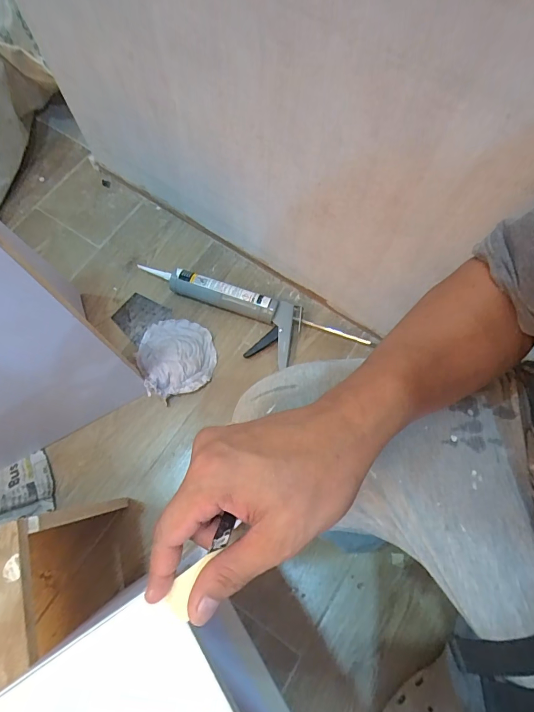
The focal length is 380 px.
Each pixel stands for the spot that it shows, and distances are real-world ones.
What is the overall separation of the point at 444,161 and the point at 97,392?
616mm

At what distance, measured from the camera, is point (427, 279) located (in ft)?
1.91

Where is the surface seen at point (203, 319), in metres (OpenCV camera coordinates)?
(-0.139, -0.081, 0.836)

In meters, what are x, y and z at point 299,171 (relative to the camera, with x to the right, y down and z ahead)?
(0.047, -0.268, 0.553)

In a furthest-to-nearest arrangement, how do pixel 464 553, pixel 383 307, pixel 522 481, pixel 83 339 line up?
pixel 383 307, pixel 83 339, pixel 522 481, pixel 464 553

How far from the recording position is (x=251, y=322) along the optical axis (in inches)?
33.00

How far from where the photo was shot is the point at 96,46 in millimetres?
585

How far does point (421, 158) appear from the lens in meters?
0.42

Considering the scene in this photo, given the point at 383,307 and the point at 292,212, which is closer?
the point at 292,212

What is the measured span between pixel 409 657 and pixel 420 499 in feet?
1.80

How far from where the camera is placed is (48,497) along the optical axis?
0.71 meters

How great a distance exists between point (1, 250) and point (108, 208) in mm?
640

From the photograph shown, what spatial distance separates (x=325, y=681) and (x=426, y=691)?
0.16m

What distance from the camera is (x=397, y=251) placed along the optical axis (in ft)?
1.88

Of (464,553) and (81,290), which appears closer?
(464,553)

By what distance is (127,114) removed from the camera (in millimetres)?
684

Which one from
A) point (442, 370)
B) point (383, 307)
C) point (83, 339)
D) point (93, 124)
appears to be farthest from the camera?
point (93, 124)

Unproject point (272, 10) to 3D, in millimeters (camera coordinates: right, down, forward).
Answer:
(5, -331, 363)

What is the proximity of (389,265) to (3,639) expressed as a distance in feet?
2.20

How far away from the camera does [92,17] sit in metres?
0.54

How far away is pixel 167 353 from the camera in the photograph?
0.76 m

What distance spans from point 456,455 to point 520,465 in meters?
0.07
